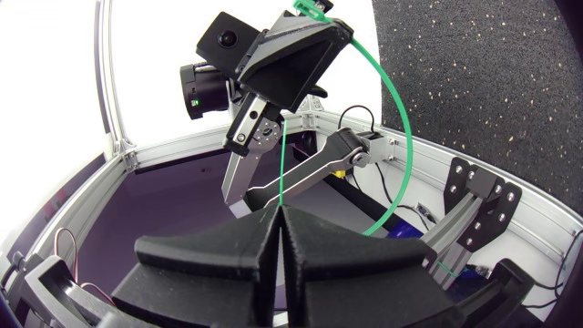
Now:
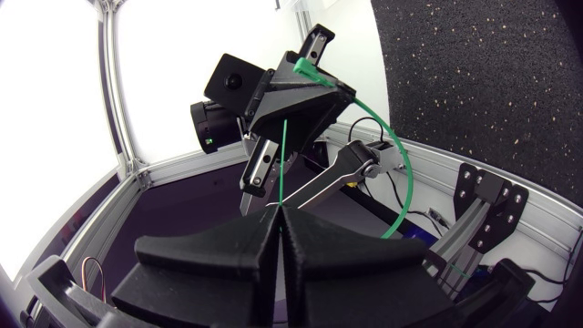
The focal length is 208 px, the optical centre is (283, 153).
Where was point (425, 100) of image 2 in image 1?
[419, 92]
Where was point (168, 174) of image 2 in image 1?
[154, 156]
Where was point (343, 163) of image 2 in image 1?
[332, 149]
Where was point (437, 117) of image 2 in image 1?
[430, 109]
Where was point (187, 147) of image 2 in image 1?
[175, 129]
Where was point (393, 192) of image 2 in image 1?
[382, 185]
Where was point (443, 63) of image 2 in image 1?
[439, 55]
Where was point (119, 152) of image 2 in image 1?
[107, 132]
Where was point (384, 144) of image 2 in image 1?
[375, 134]
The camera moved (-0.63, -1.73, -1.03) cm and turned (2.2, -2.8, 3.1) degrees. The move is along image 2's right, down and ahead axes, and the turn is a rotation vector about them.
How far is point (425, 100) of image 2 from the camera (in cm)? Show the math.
Same point in image 1: (419, 92)
Lens distortion: too large to triangulate
Depth ≈ 34.6 cm
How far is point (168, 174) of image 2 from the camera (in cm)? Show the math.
Same point in image 1: (154, 156)
Lens distortion: too large to triangulate
Depth ≈ 65.8 cm
